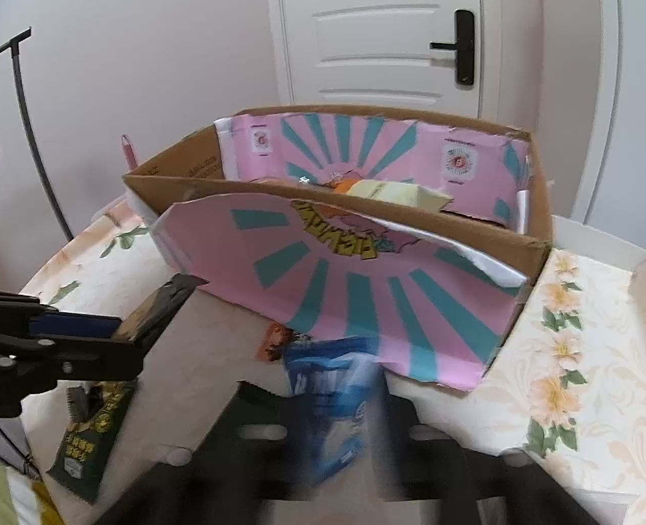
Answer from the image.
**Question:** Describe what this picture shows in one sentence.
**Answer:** Black robot grippers are working at a table with a floral cover, where snack packets lie near an open cardboard box decorated with pink and teal stripes, with a white door in the background.

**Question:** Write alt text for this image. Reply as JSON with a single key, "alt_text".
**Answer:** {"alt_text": "Robot grippers and snack packets in front of an open pink and teal decorated box on a floral tablecloth"}

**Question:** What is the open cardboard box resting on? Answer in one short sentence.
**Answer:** The box is on a table covered with a floral tablecloth.

**Question:** What's the as-the-crow-flies distance from the floral tablecloth at pixel [598, 354] to the blue snack packet at pixel [331, 405]? Round it. Spell it out.
**Answer:** Nineteen centimetres

**Question:** distance camera the floral tablecloth at pixel [598, 354]
Round it. Spell it out.
**Answer:** Fifteen centimetres

